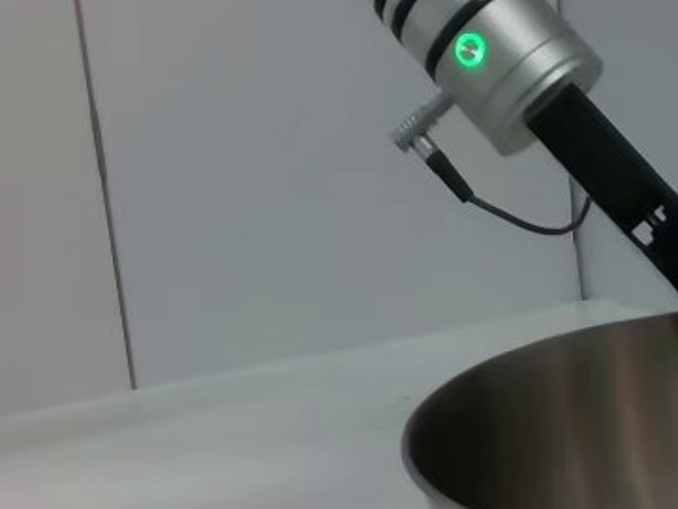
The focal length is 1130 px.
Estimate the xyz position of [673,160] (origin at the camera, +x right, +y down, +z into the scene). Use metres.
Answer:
(0.263, -0.074, 0.877)

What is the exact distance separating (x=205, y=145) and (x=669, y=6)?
1.216ft

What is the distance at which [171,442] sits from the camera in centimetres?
71.9

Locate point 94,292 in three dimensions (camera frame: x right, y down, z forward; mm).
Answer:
(-179, 28, 868)

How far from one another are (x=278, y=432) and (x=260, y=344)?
0.701 ft

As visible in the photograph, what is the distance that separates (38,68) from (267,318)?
25.2cm

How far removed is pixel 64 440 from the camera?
756 millimetres

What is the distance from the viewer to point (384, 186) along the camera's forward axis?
0.95 m

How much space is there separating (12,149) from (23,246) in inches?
2.75

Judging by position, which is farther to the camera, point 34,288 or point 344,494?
point 34,288

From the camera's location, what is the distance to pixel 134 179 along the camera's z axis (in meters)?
0.87

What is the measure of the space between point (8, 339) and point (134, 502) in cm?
27.8

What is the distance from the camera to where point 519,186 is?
99.7 cm

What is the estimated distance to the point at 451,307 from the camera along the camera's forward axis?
0.98 metres

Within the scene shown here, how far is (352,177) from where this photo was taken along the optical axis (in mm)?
937

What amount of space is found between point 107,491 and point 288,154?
35.9cm

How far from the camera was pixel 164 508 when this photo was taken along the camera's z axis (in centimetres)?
59.3

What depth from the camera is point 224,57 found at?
0.89 meters

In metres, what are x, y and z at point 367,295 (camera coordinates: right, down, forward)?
(0.023, 0.034, 0.948)

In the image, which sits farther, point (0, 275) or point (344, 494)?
point (0, 275)
